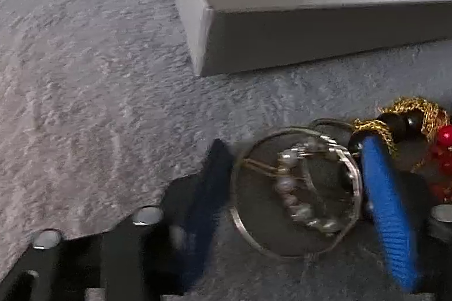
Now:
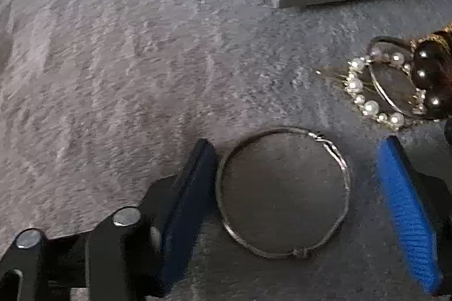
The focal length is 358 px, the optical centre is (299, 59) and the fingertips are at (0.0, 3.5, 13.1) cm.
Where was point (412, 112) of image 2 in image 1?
[348, 216]
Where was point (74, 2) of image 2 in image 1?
out of view
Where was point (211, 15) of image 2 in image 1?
[122, 80]
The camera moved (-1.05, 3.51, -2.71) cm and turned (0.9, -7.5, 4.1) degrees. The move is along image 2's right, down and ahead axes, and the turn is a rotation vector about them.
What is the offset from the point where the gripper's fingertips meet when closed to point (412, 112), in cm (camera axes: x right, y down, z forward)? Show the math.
Same point in image 1: (348, 216)
Lens distortion: too large to triangulate
Depth by eye ≈ 14.3 cm
Right of the camera ≈ 4.7 cm
Down from the camera ≈ 2.2 cm
Offset = (right, down, depth) - fingertips = (4.7, 2.2, 14.3) - (0.0, 3.5, 13.1) = (4.7, -1.3, 1.2) cm
Between the fingers? maybe
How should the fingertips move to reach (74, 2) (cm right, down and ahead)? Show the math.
Same point in image 1: out of view, so can't triangulate
Depth by eye ≈ 15.3 cm
Right of the camera ≈ -11.3 cm
Down from the camera ≈ -2.9 cm
Offset = (right, down, depth) - fingertips = (-11.3, -2.9, 15.3) - (0.0, 3.5, 13.1) = (-11.3, -6.4, 2.2) cm
Between the fingers? no
